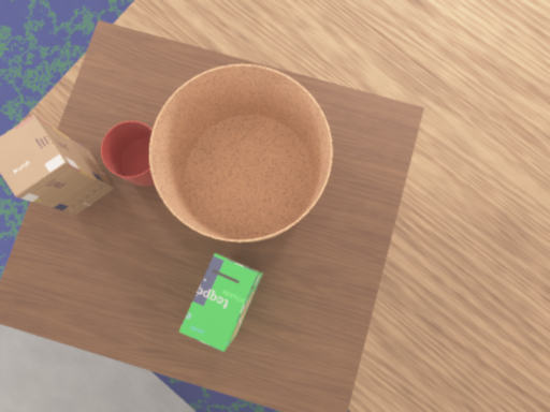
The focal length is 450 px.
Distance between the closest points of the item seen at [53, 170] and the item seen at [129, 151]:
0.7 in
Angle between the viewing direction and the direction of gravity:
9°
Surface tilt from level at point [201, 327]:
0°
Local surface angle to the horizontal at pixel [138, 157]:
0°
